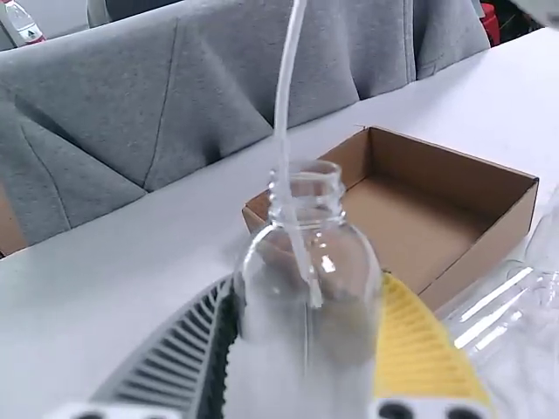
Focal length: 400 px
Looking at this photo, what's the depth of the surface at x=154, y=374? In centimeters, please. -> 8.8 cm.
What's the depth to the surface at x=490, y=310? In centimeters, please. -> 26.6 cm.
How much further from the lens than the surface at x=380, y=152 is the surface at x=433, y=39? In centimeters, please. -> 16.6 cm.
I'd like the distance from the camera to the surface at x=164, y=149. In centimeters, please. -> 48.3 cm.
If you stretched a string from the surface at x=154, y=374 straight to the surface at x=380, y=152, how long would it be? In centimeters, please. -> 35.0 cm.
